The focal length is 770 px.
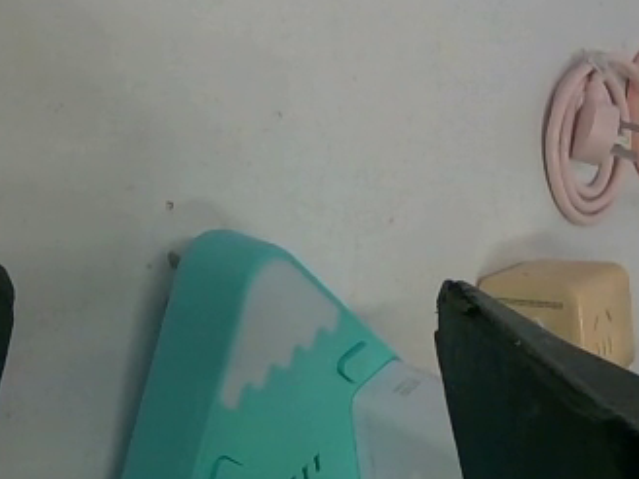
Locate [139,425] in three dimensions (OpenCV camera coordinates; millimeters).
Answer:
(-58, 59, 243)

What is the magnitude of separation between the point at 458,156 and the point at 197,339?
0.207 meters

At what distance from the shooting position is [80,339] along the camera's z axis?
0.242m

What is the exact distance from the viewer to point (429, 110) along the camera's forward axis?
376 mm

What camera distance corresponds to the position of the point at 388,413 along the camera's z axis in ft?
0.900

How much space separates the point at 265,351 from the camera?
0.788 feet

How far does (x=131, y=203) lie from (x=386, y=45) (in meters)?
0.156

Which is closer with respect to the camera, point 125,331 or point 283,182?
point 125,331

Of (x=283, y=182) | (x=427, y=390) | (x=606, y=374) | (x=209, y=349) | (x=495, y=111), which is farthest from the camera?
(x=495, y=111)

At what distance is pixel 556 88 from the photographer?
467 mm

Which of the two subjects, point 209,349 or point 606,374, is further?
point 209,349

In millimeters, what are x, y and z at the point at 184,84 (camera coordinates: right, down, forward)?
(-49, -56, 269)

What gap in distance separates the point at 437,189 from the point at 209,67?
14.8 centimetres

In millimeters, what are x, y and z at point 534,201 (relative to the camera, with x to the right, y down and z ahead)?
(123, -22, 450)

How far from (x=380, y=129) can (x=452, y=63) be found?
0.069 meters

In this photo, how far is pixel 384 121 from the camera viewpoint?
1.151 feet

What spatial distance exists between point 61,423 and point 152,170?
0.291 feet

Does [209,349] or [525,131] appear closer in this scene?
[209,349]

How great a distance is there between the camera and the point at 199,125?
27.4cm

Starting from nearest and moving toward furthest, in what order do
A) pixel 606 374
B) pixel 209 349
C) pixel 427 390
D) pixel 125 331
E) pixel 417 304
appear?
pixel 606 374, pixel 209 349, pixel 125 331, pixel 427 390, pixel 417 304

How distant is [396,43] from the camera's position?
1.168 ft

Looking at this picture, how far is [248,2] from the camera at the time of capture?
11.43 inches
